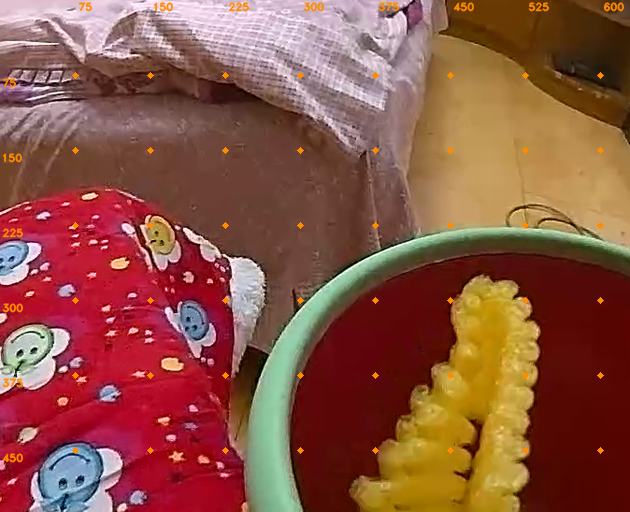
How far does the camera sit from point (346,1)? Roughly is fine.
3 ft
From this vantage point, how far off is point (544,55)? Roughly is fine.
8 ft
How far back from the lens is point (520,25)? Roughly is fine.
8 ft
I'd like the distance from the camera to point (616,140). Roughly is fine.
7 ft
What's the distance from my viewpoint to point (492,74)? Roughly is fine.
8 ft
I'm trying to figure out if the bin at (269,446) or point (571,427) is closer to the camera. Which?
The bin at (269,446)
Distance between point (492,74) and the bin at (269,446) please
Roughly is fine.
8 ft
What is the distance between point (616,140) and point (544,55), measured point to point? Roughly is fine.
2 ft
